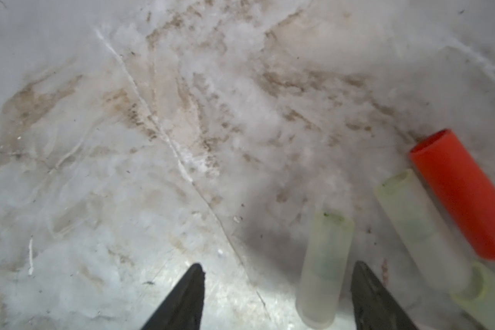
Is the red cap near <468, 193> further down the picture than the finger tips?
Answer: No
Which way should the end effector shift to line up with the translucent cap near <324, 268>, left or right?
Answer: Right
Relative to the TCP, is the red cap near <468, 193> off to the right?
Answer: Yes
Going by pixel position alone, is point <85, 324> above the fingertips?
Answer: No
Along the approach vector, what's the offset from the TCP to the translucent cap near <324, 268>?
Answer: About 7 millimeters
